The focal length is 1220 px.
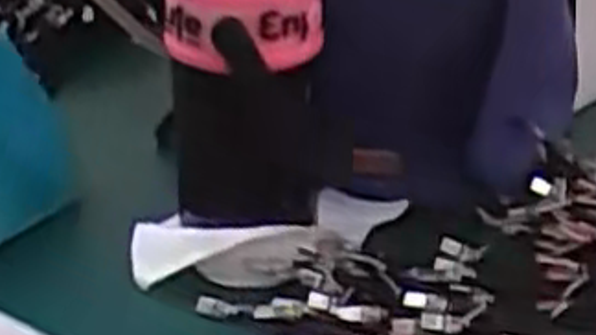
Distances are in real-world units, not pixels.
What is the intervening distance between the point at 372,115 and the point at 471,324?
0.230 metres

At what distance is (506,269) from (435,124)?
13.1cm

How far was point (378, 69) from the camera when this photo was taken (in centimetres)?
74.3

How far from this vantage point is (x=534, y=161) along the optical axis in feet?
2.618

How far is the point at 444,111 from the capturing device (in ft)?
2.446

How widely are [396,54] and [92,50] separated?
0.346 m

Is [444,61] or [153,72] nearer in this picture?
[444,61]

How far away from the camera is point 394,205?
0.743 m

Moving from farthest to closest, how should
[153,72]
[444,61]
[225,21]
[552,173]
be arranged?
[153,72] → [552,173] → [444,61] → [225,21]

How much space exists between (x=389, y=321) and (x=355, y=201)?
14.2 cm

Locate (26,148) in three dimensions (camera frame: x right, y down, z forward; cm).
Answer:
(-16.0, -1.2, 73.4)

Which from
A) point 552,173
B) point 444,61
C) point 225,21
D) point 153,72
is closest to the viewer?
point 225,21

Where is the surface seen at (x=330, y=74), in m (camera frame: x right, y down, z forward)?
(0.021, -0.060, 0.785)

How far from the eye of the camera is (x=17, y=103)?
0.734 meters

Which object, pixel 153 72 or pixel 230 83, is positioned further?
pixel 153 72

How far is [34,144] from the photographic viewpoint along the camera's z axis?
0.733m

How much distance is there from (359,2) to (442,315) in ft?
0.598

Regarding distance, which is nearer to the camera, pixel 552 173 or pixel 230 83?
pixel 230 83

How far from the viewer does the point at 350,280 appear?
2.145ft

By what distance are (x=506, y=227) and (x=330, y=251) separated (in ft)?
0.381

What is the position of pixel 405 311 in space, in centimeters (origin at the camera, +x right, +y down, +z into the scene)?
(5.5, 7.3, 62.0)

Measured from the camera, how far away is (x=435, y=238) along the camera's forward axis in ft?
2.309

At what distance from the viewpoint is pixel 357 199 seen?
2.476 ft
